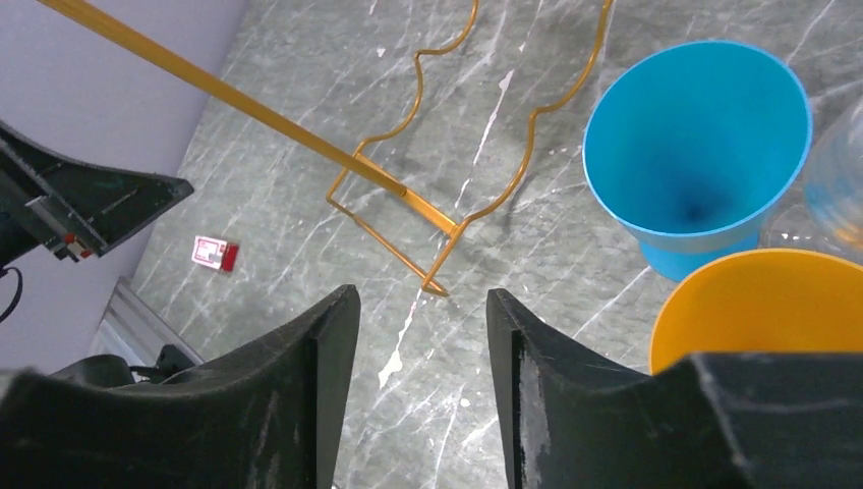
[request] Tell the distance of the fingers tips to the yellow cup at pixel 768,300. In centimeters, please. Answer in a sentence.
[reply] The Euclidean distance from the gripper fingertips to the yellow cup at pixel 768,300 is 15 centimeters.
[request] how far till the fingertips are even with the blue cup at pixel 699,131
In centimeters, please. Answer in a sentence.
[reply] Along the tool axis, the blue cup at pixel 699,131 sits beyond the tool tip by 11 centimeters.
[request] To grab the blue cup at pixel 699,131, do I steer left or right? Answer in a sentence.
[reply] From the hand's current position, the blue cup at pixel 699,131 is to the right.
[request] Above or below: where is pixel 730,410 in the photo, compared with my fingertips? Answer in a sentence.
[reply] In the photo, pixel 730,410 is below the fingertips.
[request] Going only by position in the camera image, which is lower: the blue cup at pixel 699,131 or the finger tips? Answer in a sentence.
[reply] The finger tips are lower in the camera image.
